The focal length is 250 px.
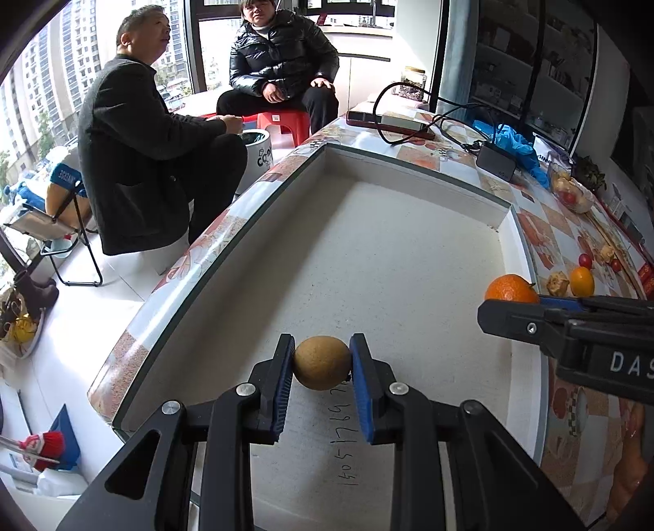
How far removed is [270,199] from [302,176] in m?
0.05

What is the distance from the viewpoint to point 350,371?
0.11m

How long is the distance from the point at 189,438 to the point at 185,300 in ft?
0.26

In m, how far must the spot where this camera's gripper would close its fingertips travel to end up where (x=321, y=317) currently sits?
0.03

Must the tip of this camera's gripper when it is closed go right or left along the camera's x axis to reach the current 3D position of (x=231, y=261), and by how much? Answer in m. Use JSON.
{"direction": "left", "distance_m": 0.054}

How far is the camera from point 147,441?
0.05m

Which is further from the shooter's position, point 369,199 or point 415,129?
point 415,129

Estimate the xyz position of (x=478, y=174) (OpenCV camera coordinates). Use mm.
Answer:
(234, -155, 297)

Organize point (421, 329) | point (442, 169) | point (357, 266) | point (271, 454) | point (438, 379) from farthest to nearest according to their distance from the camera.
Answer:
point (442, 169) → point (357, 266) → point (421, 329) → point (438, 379) → point (271, 454)

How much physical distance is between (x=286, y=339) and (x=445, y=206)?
0.21 metres

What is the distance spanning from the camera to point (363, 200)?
23.0 centimetres

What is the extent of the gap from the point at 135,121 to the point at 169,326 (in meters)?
0.66

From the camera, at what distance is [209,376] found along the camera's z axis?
0.13 m

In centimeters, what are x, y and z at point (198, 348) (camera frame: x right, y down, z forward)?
(-7.3, 4.1, 13.3)

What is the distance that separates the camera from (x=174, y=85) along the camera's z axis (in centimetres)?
129.6

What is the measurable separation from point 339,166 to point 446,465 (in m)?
0.27

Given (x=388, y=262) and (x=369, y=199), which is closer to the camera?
(x=388, y=262)

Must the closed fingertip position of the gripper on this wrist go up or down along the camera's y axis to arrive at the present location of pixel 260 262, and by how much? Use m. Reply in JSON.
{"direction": "up", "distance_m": 0.046}

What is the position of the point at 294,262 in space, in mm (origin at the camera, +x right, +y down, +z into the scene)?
(-19, -12, 179)

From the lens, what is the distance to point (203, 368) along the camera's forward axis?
12.9 centimetres

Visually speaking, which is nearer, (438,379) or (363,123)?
(438,379)

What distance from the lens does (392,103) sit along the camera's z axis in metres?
0.51

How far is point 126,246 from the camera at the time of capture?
0.62 meters

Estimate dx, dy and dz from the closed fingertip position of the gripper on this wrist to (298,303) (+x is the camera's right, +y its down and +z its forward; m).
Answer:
(-0.014, -0.019, 0.028)

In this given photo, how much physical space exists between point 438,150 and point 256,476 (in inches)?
17.70

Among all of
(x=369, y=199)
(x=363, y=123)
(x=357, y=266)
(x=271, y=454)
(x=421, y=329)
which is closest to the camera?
(x=271, y=454)

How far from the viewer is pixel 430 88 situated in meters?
1.04
